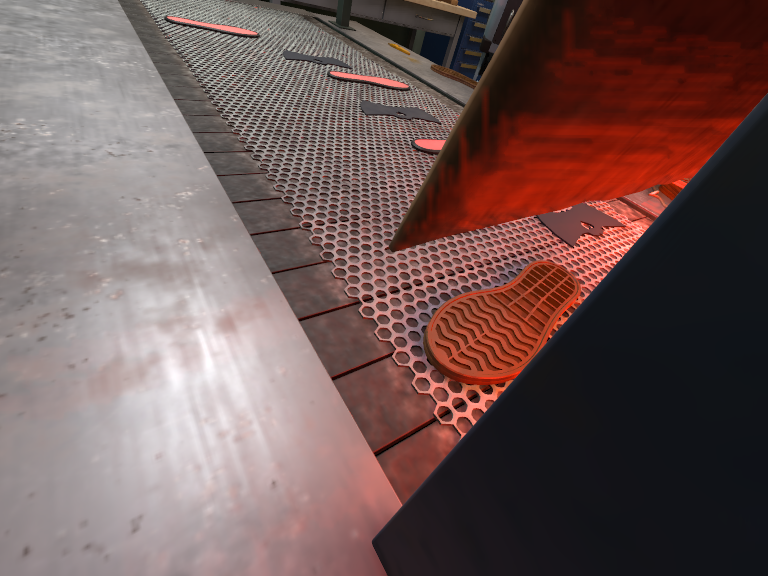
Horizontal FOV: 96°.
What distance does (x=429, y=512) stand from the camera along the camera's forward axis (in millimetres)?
132

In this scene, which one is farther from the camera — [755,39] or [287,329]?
[287,329]

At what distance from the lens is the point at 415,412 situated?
0.27 meters

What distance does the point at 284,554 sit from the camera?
18.4cm

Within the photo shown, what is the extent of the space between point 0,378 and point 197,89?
24.32 inches

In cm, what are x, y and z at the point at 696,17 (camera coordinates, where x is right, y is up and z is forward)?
(12.6, 10.9, 14.0)

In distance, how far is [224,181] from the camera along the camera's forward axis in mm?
447

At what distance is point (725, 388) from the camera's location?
51 millimetres

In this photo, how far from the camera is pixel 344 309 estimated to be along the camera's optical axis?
335mm

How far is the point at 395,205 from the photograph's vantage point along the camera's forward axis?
50.5cm

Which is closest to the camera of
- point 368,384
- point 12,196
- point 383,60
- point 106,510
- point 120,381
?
point 106,510

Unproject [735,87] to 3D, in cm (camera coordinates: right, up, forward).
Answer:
(23.3, 13.3, 23.1)

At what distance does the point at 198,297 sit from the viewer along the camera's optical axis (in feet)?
0.96

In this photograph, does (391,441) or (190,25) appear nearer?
(391,441)

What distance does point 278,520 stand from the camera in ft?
0.64

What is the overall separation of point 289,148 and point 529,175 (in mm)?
460

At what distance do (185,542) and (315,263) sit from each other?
0.830 feet

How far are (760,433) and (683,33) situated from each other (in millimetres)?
175

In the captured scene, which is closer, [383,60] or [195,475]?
[195,475]

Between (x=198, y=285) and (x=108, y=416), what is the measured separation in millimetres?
120

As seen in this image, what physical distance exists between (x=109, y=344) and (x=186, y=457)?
0.10 metres

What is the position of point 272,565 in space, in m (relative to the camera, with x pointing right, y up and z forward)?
(-0.058, -0.144, 0.180)

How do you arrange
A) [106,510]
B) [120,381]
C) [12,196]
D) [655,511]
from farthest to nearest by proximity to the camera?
[12,196]
[120,381]
[106,510]
[655,511]
